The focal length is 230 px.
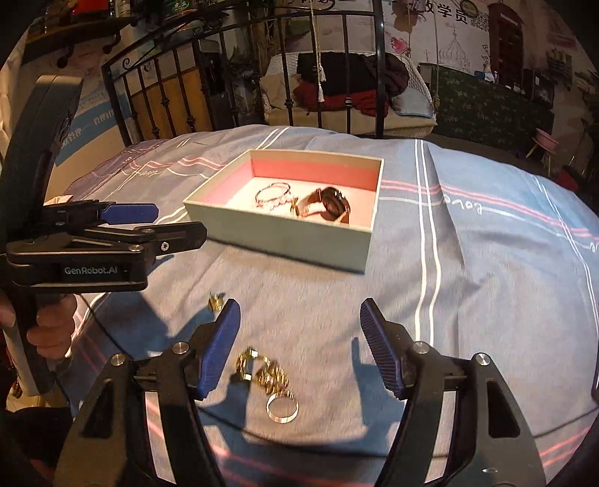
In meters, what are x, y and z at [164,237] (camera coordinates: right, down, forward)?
(-0.076, -0.003, 0.115)

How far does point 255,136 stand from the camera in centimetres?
43.9

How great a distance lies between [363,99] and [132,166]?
123.8 centimetres

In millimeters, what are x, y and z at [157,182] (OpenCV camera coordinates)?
(-269, -113, 370)

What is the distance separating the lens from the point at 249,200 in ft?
1.004

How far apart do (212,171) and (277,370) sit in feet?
1.169

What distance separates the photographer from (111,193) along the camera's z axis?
40.0 cm

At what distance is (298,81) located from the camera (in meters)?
1.341

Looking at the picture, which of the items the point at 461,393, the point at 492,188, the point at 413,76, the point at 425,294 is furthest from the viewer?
the point at 413,76

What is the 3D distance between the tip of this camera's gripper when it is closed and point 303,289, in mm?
60

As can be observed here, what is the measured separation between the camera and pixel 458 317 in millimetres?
147

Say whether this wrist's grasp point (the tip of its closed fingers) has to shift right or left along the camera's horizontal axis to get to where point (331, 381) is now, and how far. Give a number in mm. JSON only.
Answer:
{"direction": "right", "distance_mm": 20}

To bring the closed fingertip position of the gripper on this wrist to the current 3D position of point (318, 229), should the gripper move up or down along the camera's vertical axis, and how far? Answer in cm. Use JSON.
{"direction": "up", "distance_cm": 4.7}

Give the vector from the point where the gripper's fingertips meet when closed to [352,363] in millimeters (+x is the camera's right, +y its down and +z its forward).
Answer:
(35, 44, 5)

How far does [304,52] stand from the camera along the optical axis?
1.232 metres

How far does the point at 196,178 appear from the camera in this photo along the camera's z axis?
14.25 inches

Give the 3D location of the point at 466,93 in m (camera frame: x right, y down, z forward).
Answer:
(1.610, -1.426, 1.414)

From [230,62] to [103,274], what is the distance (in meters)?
2.406

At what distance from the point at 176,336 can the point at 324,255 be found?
144 millimetres

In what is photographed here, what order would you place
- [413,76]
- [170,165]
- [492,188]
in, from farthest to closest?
1. [413,76]
2. [170,165]
3. [492,188]

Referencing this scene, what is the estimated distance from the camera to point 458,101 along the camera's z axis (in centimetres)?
149.9

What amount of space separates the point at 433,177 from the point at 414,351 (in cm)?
32.2

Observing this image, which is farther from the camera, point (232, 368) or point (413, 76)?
point (413, 76)

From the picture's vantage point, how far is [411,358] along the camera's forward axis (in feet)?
0.219

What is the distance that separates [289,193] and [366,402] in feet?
0.859

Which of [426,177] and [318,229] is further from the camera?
[426,177]

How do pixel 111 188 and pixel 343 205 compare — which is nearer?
pixel 343 205
